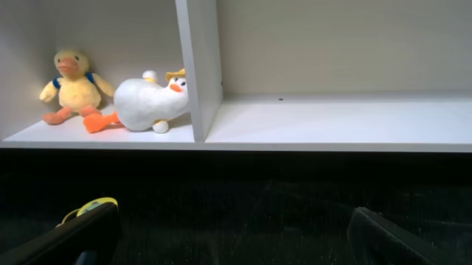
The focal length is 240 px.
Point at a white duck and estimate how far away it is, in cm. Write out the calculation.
Location: (150, 104)
Opposite edges: (134, 79), (136, 130)
Span in pixels = sqrt((136 - 134)**2 + (130 - 79)**2) = 51 px
Real span ~ 7.4 cm
Distance from the camera = focal length * real span / span in pixels = 240 * 7.4 / 51 = 34.8 cm
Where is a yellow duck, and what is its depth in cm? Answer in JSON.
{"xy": [74, 85], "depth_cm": 40.9}
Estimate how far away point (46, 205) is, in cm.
36.7
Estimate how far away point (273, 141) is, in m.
0.311
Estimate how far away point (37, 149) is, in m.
0.366
